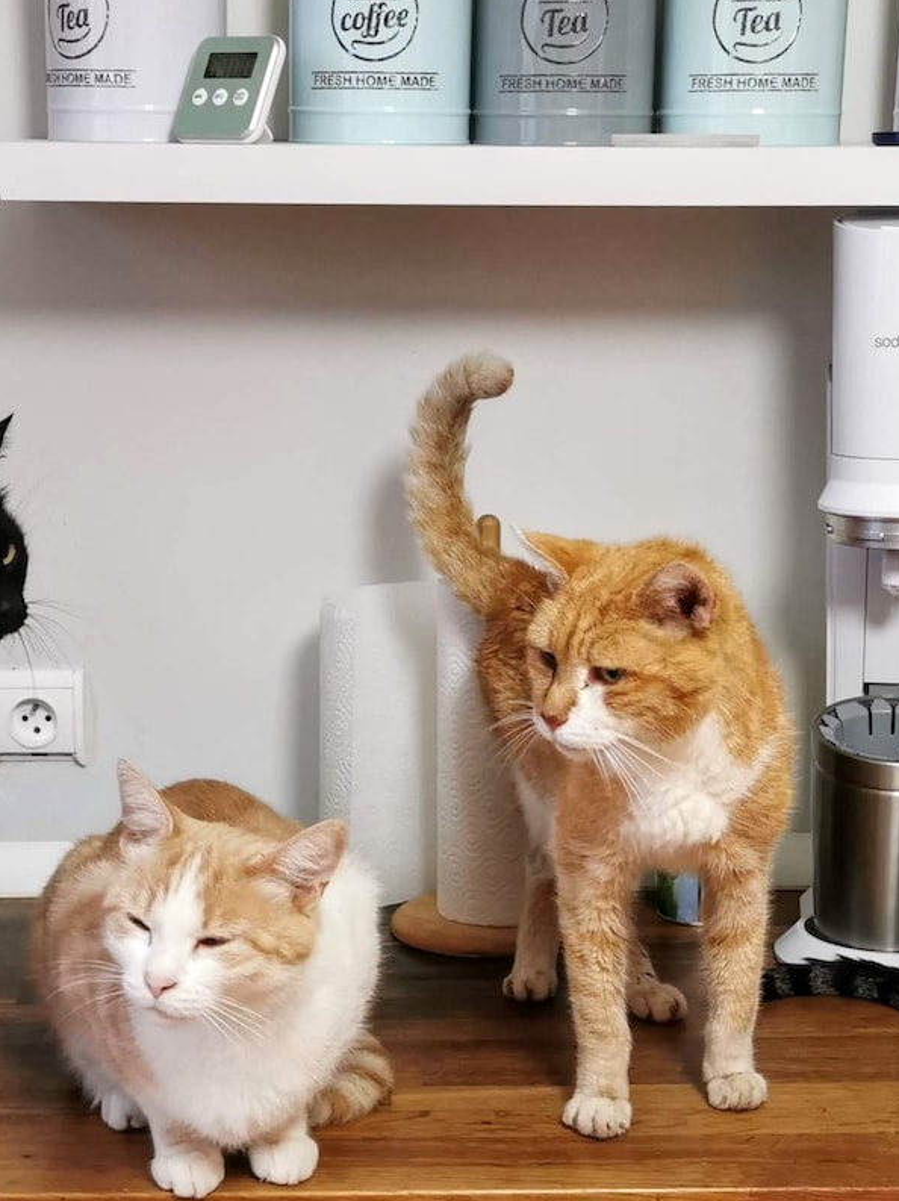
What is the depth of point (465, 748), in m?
1.63
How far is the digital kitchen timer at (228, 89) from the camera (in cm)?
148.6
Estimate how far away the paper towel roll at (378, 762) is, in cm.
165.4
